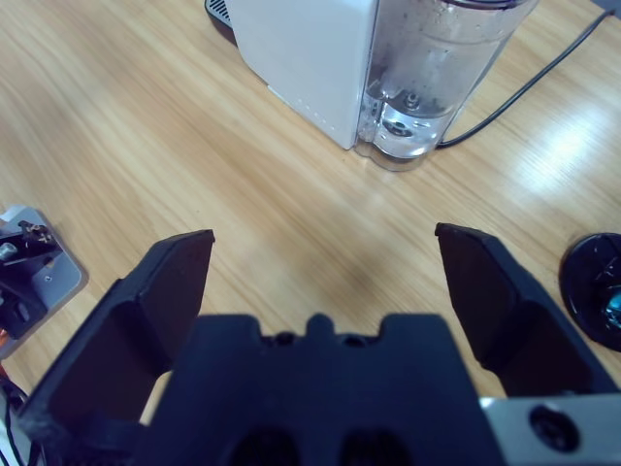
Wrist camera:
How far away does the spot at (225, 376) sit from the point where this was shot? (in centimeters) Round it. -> 5 cm or so.
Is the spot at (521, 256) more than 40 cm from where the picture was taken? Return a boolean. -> False
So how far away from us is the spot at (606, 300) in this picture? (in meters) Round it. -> The camera is 0.24 m from the spot at (606, 300).
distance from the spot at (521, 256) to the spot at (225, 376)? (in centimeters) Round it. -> Around 31 cm, point to point.
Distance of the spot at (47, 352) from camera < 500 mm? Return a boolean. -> True
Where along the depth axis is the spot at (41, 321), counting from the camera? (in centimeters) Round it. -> Looks like 25 cm.
